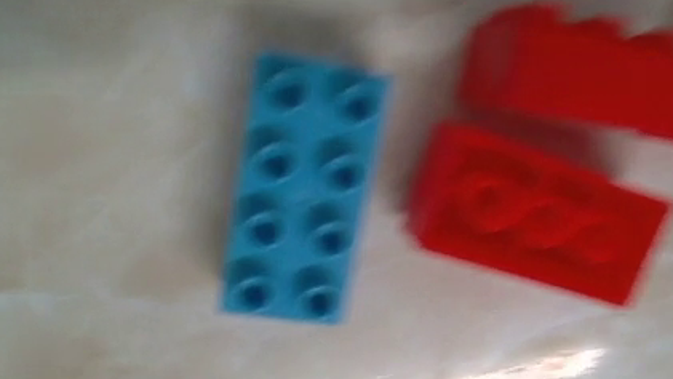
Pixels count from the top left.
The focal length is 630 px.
From the image, the width of the light blue brick at 306,184 is estimated at 3.1 cm.
The span of the light blue brick at 306,184 along its longest direction is 6.4 cm.
